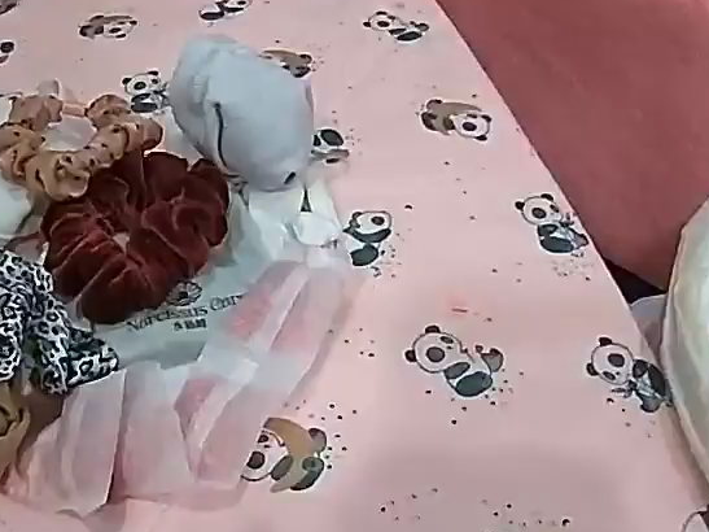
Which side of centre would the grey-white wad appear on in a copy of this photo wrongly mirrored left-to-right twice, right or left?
left
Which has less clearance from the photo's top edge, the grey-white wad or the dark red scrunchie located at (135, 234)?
the grey-white wad
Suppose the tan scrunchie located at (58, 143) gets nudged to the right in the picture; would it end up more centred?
yes
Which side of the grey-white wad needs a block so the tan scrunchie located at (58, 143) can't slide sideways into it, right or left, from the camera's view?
left
